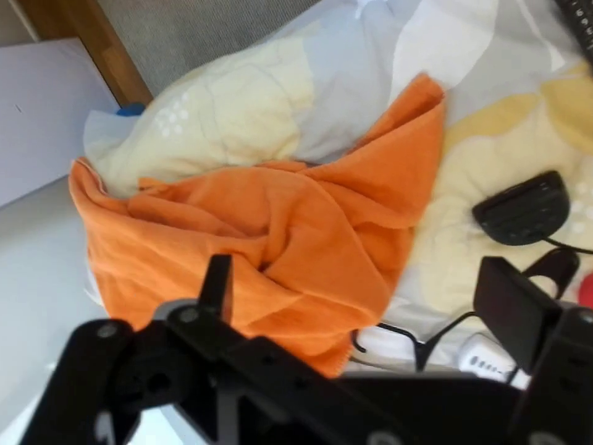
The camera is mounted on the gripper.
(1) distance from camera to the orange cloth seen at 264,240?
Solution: 50.3cm
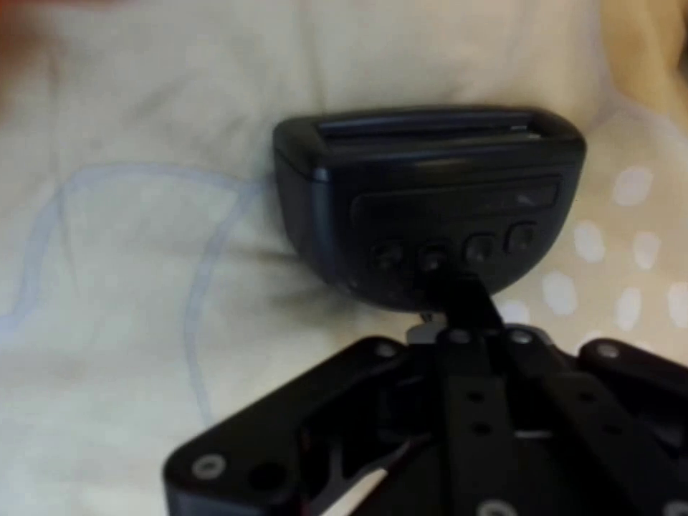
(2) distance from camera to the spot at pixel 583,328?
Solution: 20.8cm
